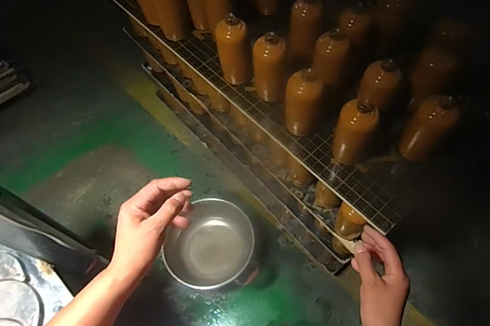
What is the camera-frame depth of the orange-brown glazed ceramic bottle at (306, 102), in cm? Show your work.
Edges: (309, 68), (297, 136)
Physical span across the view ≈ 16.3 cm
Span in the image = √((309 − 297)² + (136 − 68)²) = 69 px
Focal length ≈ 340 px
Depth = focal length × physical span / span in the image = 340 × 16.3 / 69 = 80.3 cm
